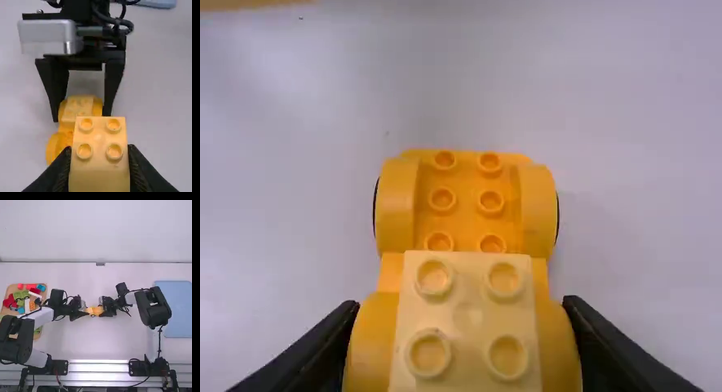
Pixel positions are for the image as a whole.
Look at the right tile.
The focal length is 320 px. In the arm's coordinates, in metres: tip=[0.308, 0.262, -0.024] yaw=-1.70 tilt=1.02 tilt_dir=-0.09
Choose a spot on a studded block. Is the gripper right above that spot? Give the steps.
Studded block: pixel (466, 327)
Where the gripper would land: (464, 317)
Gap right in the image ≈ 0.002 m
Gap up in the image ≈ -0.008 m
Image right, in the arm's axes = (cos(yaw), sin(yaw)) = (cos(-1.70), sin(-1.70)) = (-0.129, -0.992)
Image up, in the arm's axes = (-sin(yaw), cos(yaw)) = (0.992, -0.129)
Move = gap right × image right + gap up × image up = 0.002 × (-0.129, -0.992) + (-0.008) × (0.992, -0.129) = (-0.008, -0.001) m
Target = tip + move = (0.308, 0.262) + (-0.008, -0.001) = (0.300, 0.261) m
Distance to move = √((-0.008)² + (-0.001)²) = 0.008 m
Lined up (within 0.02 m)? 0.008 < 0.02, so yes
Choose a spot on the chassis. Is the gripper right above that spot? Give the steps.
Chassis: pixel (467, 180)
Where the gripper would land: (464, 317)
Gap right in the image ≈ 0.003 m
Gap up in the image ≈ 0.039 m
Image right, in the arm's axes = (cos(yaw), sin(yaw)) = (cos(-1.70), sin(-1.70)) = (-0.129, -0.992)
Image up, in the arm's axes = (-sin(yaw), cos(yaw)) = (0.992, -0.129)
Move = gap right × image right + gap up × image up = 0.003 × (-0.129, -0.992) + 0.039 × (0.992, -0.129) = (0.038, -0.008) m
Target = tip + move = (0.308, 0.262) + (0.038, -0.008) = (0.346, 0.254) m
Distance to move = √(0.038² + (-0.008)²) = 0.039 m
Lined up (within 0.02 m)? 0.039 ≥ 0.02, so no
